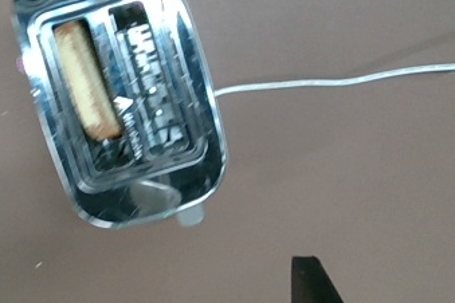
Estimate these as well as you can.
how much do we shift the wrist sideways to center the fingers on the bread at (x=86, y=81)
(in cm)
left: 6.4 centimeters
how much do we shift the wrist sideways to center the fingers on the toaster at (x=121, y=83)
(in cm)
left: 3.3 centimeters
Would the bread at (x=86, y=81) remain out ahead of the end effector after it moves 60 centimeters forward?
nope
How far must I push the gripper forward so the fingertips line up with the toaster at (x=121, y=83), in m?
about 0.301 meters
